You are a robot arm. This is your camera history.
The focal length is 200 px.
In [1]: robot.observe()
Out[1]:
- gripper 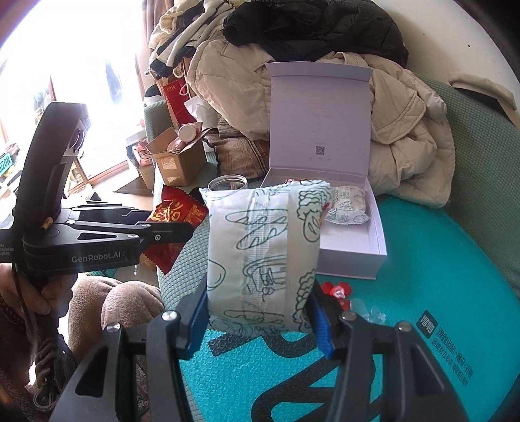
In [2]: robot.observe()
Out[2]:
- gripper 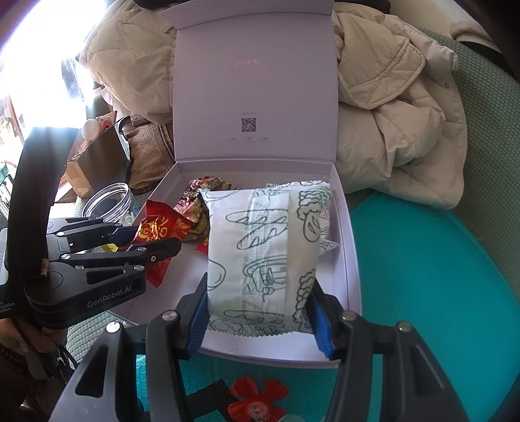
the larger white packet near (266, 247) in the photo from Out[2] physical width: 2 inches.
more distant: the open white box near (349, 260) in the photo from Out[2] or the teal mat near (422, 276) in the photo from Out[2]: The teal mat.
